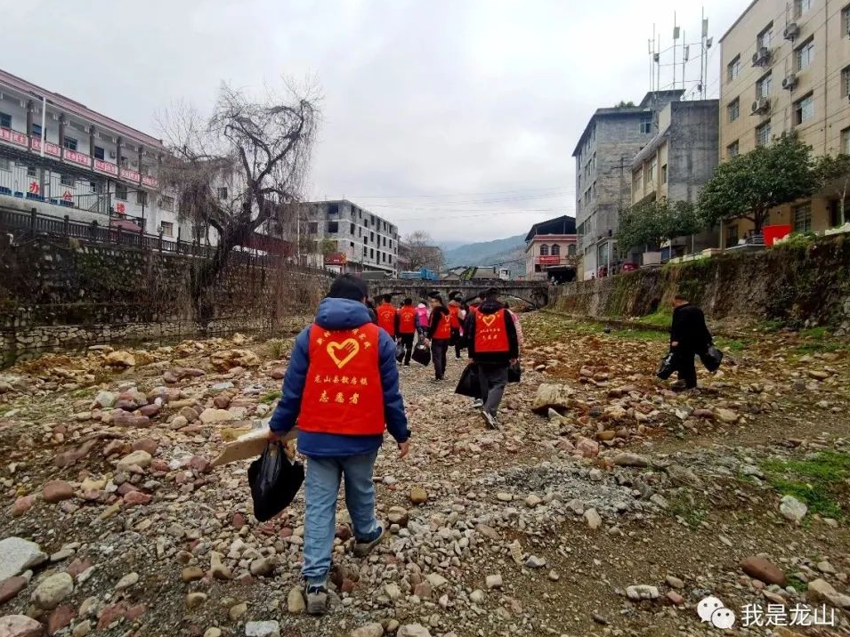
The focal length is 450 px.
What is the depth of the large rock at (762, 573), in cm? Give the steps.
Opposite edges: (741, 561), (786, 582)
True size ≈ 28.7 cm
Size in the image = √((786 - 741)² + (582 - 561)²) = 50 px
Distance from the camera = focal length · true size / size in the image = 450 · 28.7 / 50 = 258.3 cm
